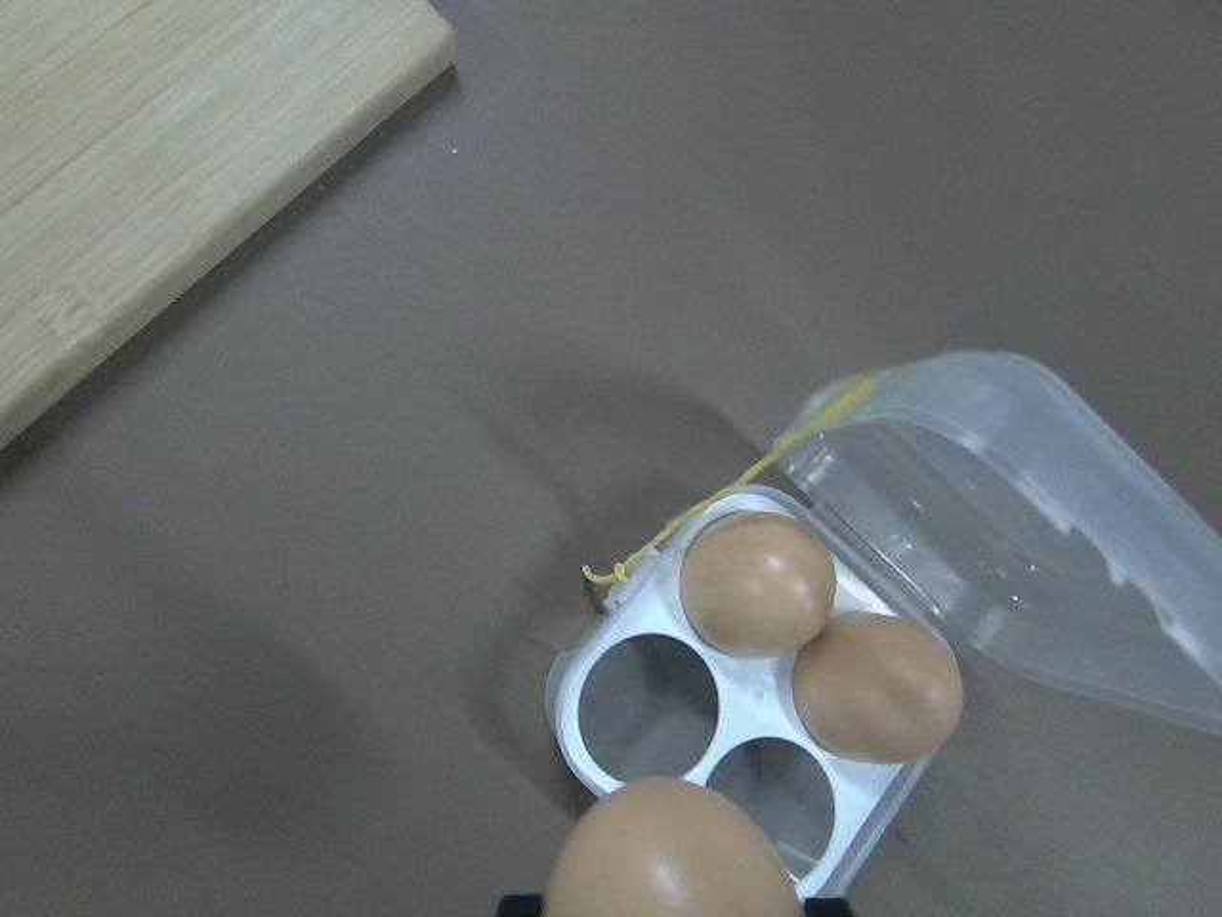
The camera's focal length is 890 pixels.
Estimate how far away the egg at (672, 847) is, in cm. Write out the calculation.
Actual span ≈ 3.5 cm
Opposite edges: (564, 847), (772, 847)
Span in pixels = 772 − 564 = 208 px
Depth = focal length × actual span ÷ span in pixels = 890 × 3.5 ÷ 208 = 15.0 cm
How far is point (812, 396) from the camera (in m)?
0.313
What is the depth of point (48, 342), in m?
0.242
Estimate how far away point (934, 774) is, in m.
0.308
